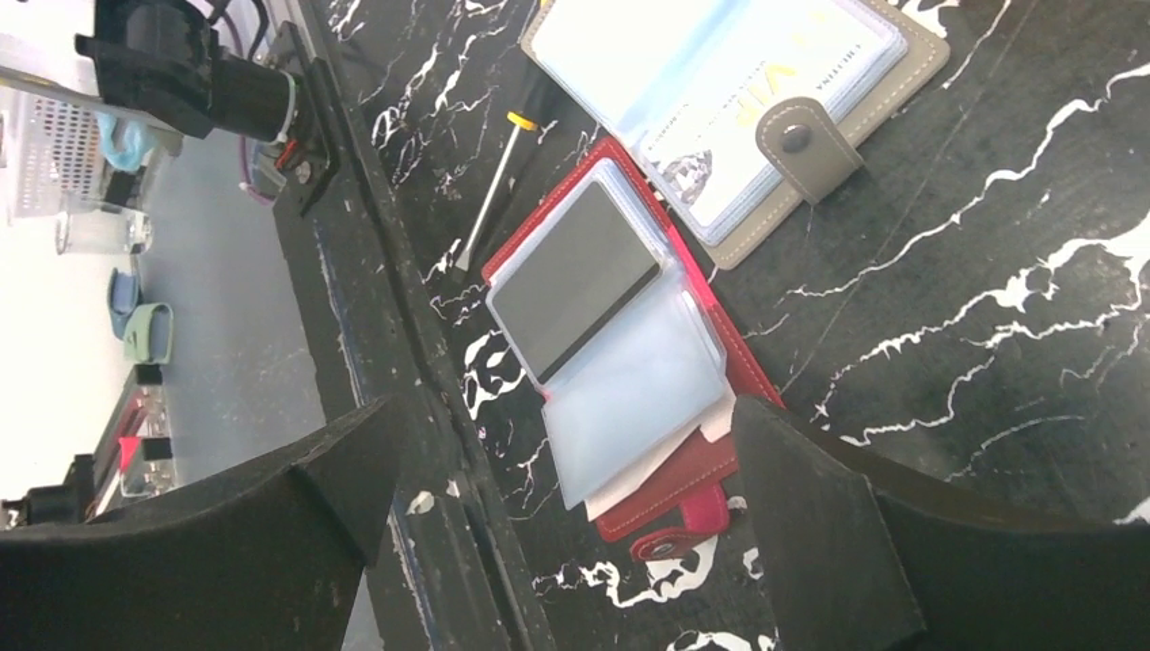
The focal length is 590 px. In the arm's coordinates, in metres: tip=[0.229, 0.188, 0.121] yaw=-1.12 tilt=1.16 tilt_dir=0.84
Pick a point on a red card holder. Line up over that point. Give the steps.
Red card holder: at (684, 487)
Going straight down, the gripper lands at: (694, 403)
Gap right in the picture ≈ -0.021 m
Gap up in the picture ≈ -0.033 m
Picture right, in the arm's axes = (cos(yaw), sin(yaw)) = (cos(-1.12), sin(-1.12)) = (0.436, -0.900)
Picture up, in the arm's axes = (-sin(yaw), cos(yaw)) = (0.900, 0.436)
Move = gap right * picture right + gap up * picture up = -0.021 * (0.436, -0.900) + (-0.033) * (0.900, 0.436) = (-0.039, 0.005) m
New position = tip + move = (0.229, 0.188) + (-0.039, 0.005) = (0.190, 0.193) m
Length of the move = sqrt((-0.039)^2 + 0.005^2) = 0.039 m
Lined up to begin with (within 0.02 m)? 0.039 >= 0.02, so no
